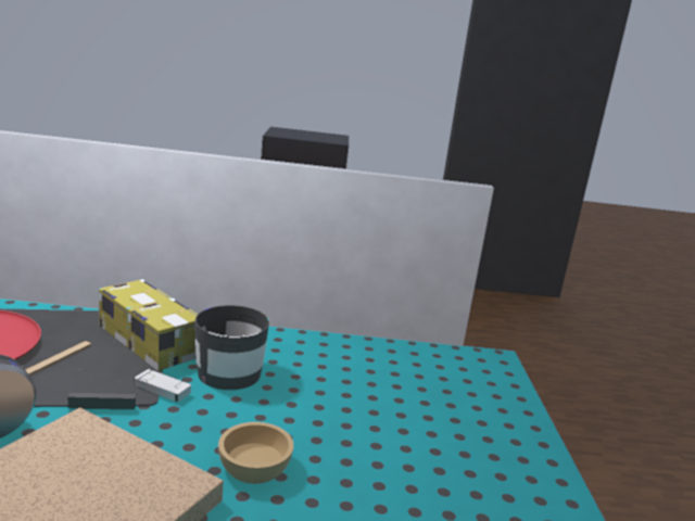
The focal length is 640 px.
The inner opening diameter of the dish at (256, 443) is 7 centimeters.
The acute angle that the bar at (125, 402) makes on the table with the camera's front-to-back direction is 80 degrees.
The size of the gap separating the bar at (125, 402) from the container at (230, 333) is 9 centimeters.
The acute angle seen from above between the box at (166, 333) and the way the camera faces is 49 degrees.
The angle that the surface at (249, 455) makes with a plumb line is 90 degrees.
